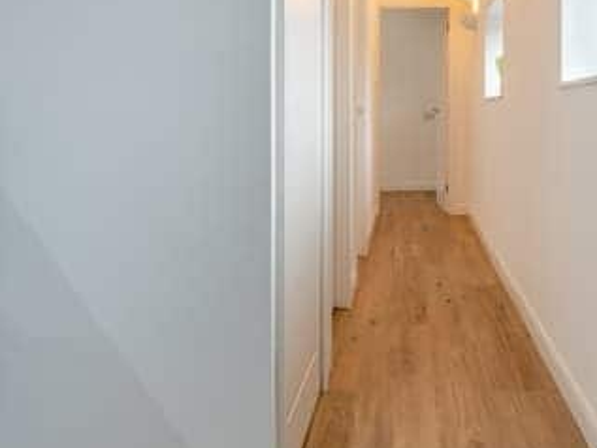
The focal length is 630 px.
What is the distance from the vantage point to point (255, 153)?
146 centimetres

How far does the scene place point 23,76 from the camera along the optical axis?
1.52 m

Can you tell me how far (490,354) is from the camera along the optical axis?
101 inches

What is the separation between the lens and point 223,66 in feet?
4.71

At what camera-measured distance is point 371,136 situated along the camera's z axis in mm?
4754

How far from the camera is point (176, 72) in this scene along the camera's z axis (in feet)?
4.78

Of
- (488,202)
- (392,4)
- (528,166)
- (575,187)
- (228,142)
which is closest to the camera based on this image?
(228,142)

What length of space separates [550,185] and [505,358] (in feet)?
2.39

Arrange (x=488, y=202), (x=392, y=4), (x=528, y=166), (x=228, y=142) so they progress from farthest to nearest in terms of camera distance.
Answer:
(x=392, y=4)
(x=488, y=202)
(x=528, y=166)
(x=228, y=142)

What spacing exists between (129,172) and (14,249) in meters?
0.31

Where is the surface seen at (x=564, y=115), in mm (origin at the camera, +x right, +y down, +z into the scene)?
(960, -387, 2115)

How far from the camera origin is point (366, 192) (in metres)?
4.43

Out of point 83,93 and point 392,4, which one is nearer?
point 83,93

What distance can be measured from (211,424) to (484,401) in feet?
3.41

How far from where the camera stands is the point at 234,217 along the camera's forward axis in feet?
4.89

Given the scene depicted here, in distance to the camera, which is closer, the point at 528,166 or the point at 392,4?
the point at 528,166

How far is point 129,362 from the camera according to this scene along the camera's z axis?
1.58 meters

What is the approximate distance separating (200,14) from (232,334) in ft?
2.40

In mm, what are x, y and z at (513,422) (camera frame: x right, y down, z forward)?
(695, 637, 2019)

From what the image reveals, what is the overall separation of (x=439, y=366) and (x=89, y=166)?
1.56m

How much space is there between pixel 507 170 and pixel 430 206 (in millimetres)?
2938

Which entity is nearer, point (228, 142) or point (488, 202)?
point (228, 142)

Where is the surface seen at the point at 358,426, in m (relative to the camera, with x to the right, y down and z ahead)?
(0.21, 0.64, 2.10)
